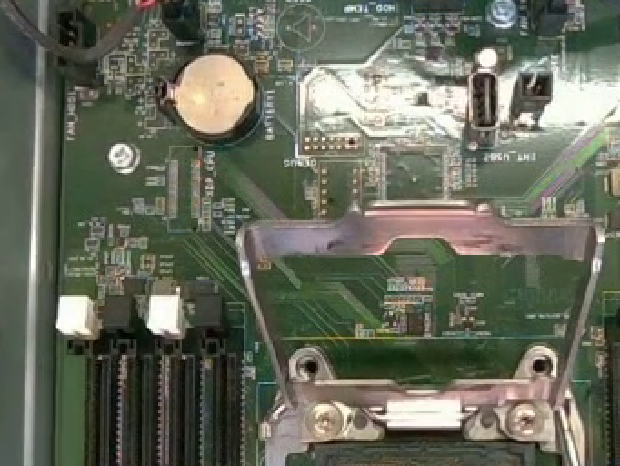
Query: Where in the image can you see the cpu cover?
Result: (417,232)
